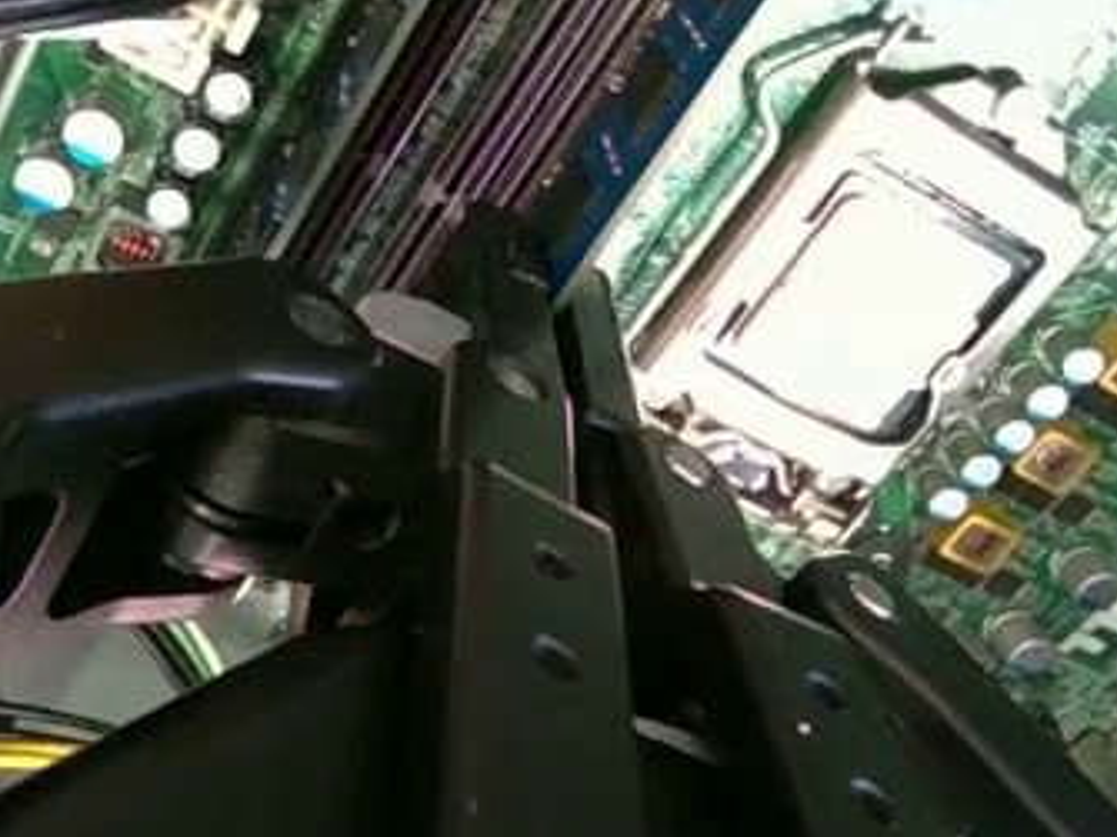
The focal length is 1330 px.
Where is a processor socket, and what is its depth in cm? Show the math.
Pixel: (885, 258)
Edges: (754, 439), (983, 127)
Apparent size = sqrt((983 - 754)**2 + (439 - 127)**2) = 387 px
Real size ~ 5.5 cm
Depth = focal length * real size / apparent size = 1330 * 5.5 / 387 = 18.9 cm
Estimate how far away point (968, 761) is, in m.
0.109
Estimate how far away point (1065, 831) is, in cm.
10.2
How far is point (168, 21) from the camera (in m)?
0.144
